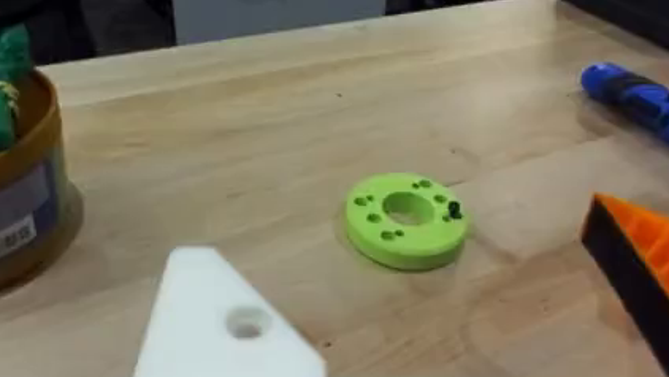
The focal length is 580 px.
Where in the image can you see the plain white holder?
(219,355)

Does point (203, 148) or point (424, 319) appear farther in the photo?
point (203, 148)

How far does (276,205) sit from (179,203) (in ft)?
0.238

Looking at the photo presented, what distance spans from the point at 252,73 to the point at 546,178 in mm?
305

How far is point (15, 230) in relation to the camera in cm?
33.2

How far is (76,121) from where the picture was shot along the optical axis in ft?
1.654

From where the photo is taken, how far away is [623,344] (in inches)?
14.41

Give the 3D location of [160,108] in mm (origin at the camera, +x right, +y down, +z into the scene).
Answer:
(-161, -74, 532)

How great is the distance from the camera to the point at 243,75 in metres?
0.593

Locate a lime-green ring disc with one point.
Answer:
(408,217)

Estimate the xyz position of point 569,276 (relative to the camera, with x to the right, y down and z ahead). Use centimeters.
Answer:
(16.5, 6.2, 40.8)

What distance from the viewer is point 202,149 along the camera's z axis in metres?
0.489

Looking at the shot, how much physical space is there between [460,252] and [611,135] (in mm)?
250

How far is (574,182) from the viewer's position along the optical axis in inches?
19.53

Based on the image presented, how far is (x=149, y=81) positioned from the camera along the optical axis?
1.866 feet

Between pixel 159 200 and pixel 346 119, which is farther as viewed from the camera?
pixel 346 119

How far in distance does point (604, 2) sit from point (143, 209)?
686mm

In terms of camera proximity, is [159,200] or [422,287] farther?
[159,200]

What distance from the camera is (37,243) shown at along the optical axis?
13.91 inches
